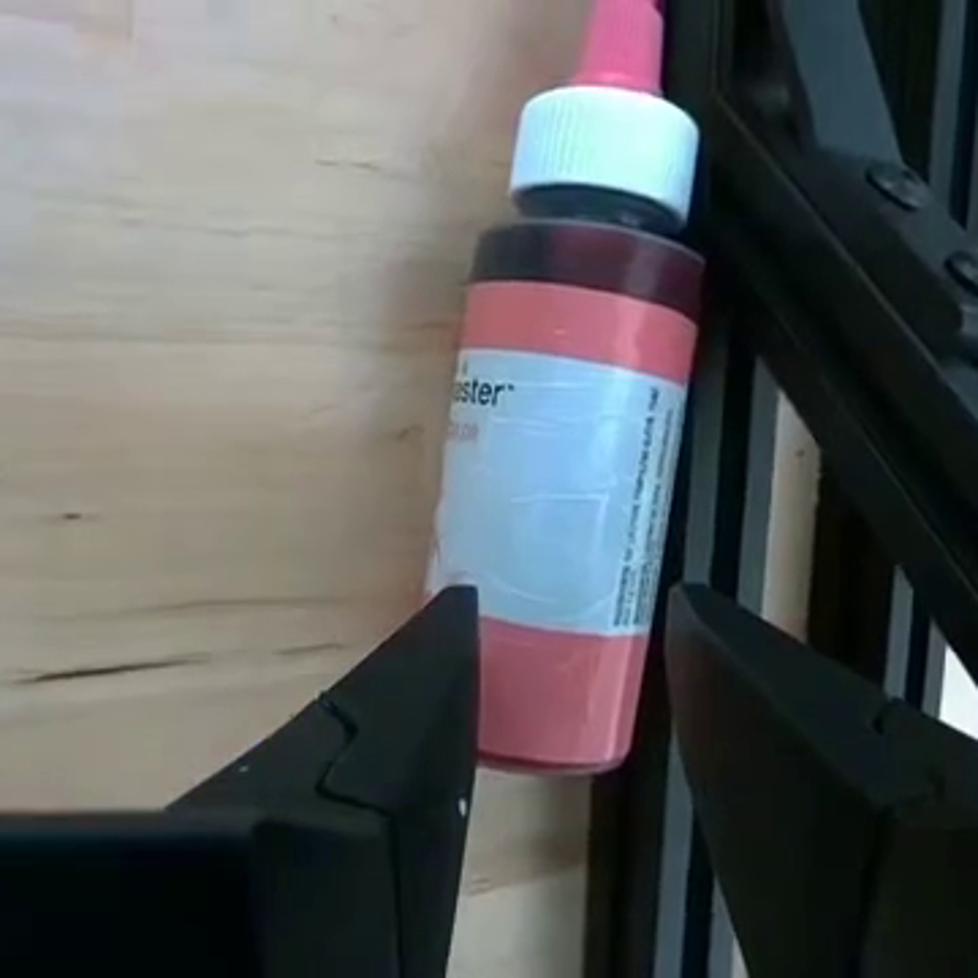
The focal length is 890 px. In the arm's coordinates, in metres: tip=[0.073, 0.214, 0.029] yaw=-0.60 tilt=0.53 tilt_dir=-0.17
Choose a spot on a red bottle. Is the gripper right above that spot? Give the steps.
Red bottle: pixel (574, 487)
Spot straight below the gripper: (525, 605)
Gap right in the picture ≈ 0.007 m
Gap up in the picture ≈ 0.016 m
Picture right, in the arm's axes = (cos(yaw), sin(yaw)) = (cos(-0.60), sin(-0.60)) = (0.825, -0.565)
Picture up, in the arm's axes = (-sin(yaw), cos(yaw)) = (0.565, 0.825)
Move = gap right · picture right + gap up · picture up = 0.007 · (0.825, -0.565) + 0.016 · (0.565, 0.825) = (0.015, 0.009) m
New position = tip + move = (0.073, 0.214) + (0.015, 0.009) = (0.088, 0.223) m
Length of the move = √(0.015² + 0.009²) = 0.017 m
Lined up (within 0.02 m)? 0.017 < 0.02, so yes
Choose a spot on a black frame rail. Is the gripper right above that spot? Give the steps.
Black frame rail: pixel (840, 324)
Spot straight below the gripper: (525, 605)
Gap right in the picture ≈ 0.039 m
Gap up in the picture ≈ 0.039 m
Picture right, in the arm's axes = (cos(yaw), sin(yaw)) = (cos(-0.60), sin(-0.60)) = (0.825, -0.565)
Picture up, in the arm's axes = (-sin(yaw), cos(yaw)) = (0.565, 0.825)
Move = gap right · picture right + gap up · picture up = 0.039 · (0.825, -0.565) + 0.039 · (0.565, 0.825) = (0.054, 0.010) m
New position = tip + move = (0.073, 0.214) + (0.054, 0.010) = (0.127, 0.224) m
Length of the move = √(0.054² + 0.010²) = 0.055 m
Lined up (within 0.02 m)? 0.055 ≥ 0.02, so no
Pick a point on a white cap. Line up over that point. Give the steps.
White cap: pixel (604, 142)
Spot straight below the gripper: (525, 605)
Gap right in the picture ≈ 0.020 m
Gap up in the picture ≈ 0.066 m
Picture right, in the arm's axes = (cos(yaw), sin(yaw)) = (cos(-0.60), sin(-0.60)) = (0.825, -0.565)
Picture up, in the arm's axes = (-sin(yaw), cos(yaw)) = (0.565, 0.825)
Move = gap right · picture right + gap up · picture up = 0.020 · (0.825, -0.565) + 0.066 · (0.565, 0.825) = (0.054, 0.043) m
New position = tip + move = (0.073, 0.214) + (0.054, 0.043) = (0.127, 0.257) m
Length of the move = √(0.054² + 0.043²) = 0.069 m
Already lined up (within 0.02 m)? 0.069 ≥ 0.02, so no
